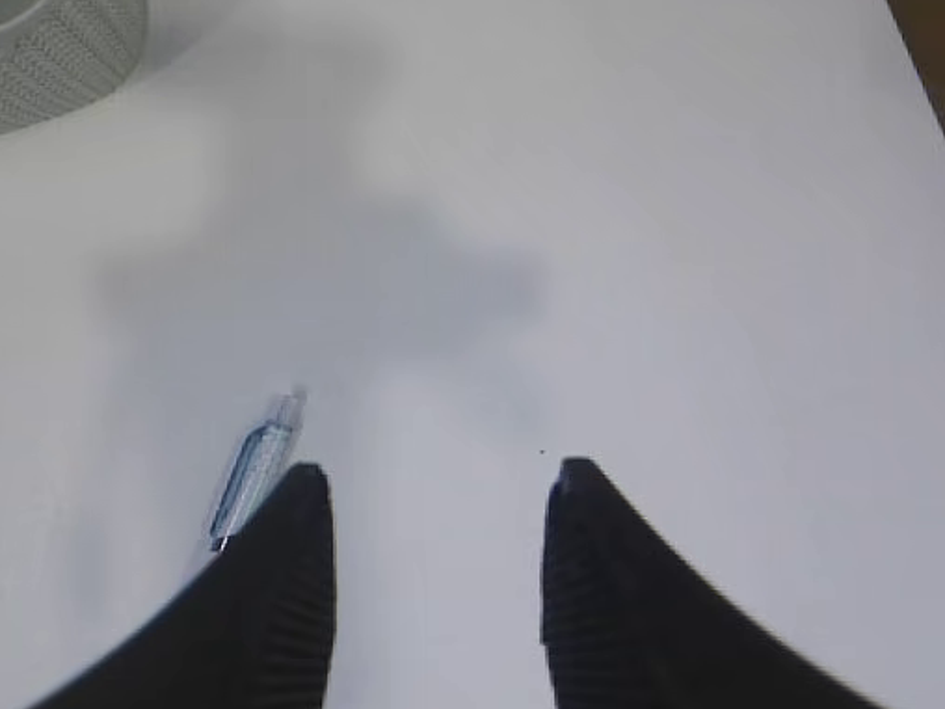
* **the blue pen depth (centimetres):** 34.9
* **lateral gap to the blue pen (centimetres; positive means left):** 6.4
